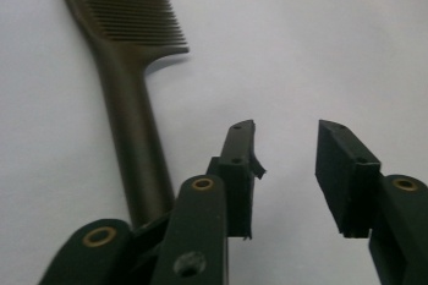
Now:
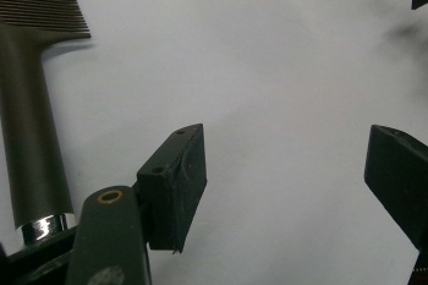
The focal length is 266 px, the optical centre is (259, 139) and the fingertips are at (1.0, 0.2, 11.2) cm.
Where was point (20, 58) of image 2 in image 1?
[125, 73]
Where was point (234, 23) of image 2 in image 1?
[321, 31]
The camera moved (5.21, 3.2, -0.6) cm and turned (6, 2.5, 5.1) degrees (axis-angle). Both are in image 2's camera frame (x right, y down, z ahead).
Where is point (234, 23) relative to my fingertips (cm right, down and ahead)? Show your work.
In image 1: (321, 31)
Lens distortion: small
Corrected for the turn = (321, 31) rotated by (-6, -2.5, -5.1) degrees = (299, 59)
Shift in x = 299 - 234 = 65 px
Pixels from centre = 299 - 259 = 40 px
Depth = (focal length · move right - pixels from centre · move ahead) / shift = (266 · 5.21 - 40 · (-0.6)) / 65 = (1385.86 - (-24)) / 65 = 1409.86 / 65 = 21.7 cm
Right of the camera = (x - centre x) · depth / focal length = (234 - 259) · 21.7 / 266 = -2.0 cm
Down from the camera = (y - centre y) · depth / focal length = (23 - 139) · 21.7 / 266 = -9.5 cm
Offset = (right, down, depth) - fingertips = (-2.0, -9.5, 21.7) - (1.0, 0.2, 11.2) = (-3.0, -9.7, 10.5) cm
Between the fingers? no
